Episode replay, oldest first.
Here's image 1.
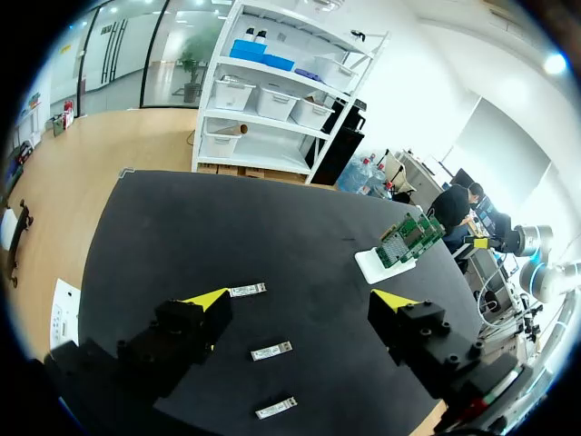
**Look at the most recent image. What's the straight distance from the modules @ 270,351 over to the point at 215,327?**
approx. 173 mm

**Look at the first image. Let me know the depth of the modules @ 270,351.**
approx. 211 mm

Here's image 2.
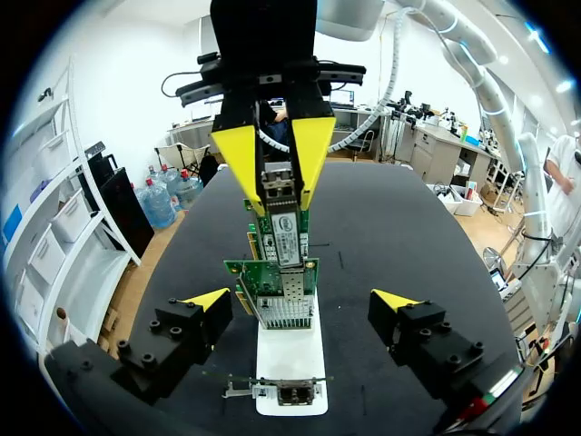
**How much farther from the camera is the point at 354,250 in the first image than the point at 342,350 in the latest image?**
234 mm

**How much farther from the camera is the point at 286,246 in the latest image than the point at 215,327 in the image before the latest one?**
30 mm

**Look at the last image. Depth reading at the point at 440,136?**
approx. 1362 mm

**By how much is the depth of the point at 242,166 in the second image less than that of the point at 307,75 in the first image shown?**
1119 mm

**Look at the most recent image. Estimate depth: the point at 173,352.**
approx. 42 mm

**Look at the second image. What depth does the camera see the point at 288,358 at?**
approx. 187 mm

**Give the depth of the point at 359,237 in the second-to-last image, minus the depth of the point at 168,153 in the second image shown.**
-1096 mm

